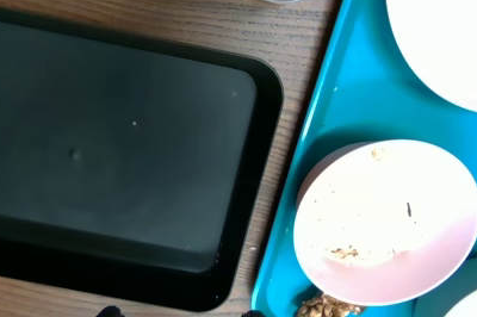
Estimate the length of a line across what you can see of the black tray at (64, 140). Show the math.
Actual size: about 18.8 cm
Edge pixels: (18, 277), (70, 23)
Size in the image = sqrt((70 - 18)^2 + (277 - 23)^2) = 259 px
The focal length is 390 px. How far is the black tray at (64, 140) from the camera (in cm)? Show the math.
Depth = focal length * actual size / size in the image = 390 * 18.8 / 259 = 28.3 cm
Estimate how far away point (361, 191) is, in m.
0.282
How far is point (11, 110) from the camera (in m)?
0.284
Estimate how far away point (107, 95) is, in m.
0.278
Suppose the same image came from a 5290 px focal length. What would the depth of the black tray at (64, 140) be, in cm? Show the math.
Depth = focal length * actual size / size in the image = 5290 * 18.8 / 259 = 384.0 cm
